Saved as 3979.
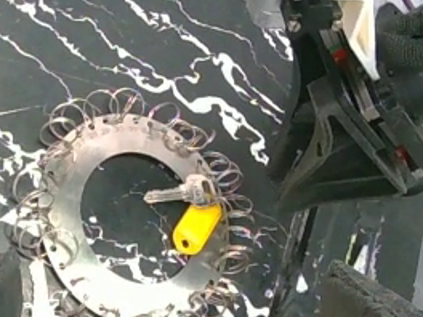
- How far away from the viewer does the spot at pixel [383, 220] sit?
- Roughly 54.4 centimetres.
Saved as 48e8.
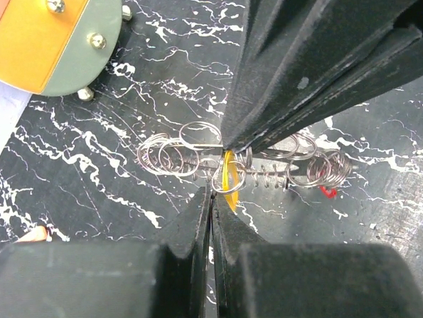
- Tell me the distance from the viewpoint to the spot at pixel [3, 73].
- Roughly 34.0 centimetres.
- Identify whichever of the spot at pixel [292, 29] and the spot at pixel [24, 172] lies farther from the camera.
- The spot at pixel [24, 172].
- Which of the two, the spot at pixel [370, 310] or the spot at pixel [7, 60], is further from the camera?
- The spot at pixel [7, 60].
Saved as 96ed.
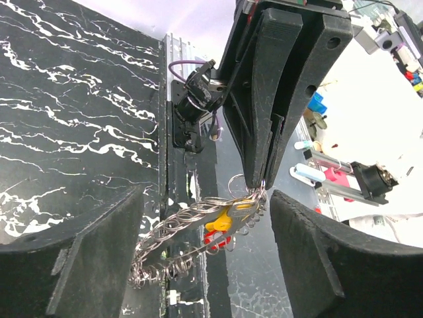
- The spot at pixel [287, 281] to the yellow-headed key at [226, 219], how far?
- Roughly 9.3 centimetres.
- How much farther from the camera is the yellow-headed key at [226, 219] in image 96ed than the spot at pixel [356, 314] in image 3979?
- 8.8 centimetres.
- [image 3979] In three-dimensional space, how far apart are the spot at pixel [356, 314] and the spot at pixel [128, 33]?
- Roughly 35.7 centimetres.
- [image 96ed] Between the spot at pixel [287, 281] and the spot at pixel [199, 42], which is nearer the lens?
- The spot at pixel [287, 281].
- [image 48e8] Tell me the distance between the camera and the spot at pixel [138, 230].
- Roughly 39.9 centimetres.
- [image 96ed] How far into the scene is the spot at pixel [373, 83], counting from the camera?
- Roughly 224.2 centimetres.
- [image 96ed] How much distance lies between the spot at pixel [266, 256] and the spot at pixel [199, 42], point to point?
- Roughly 62.6 centimetres.
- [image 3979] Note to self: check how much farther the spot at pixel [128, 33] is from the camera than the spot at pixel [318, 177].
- Roughly 6.7 centimetres.
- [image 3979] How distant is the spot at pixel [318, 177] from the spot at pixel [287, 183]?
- Roughly 1.9 centimetres.
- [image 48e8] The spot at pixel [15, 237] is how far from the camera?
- Roughly 47.6 centimetres.
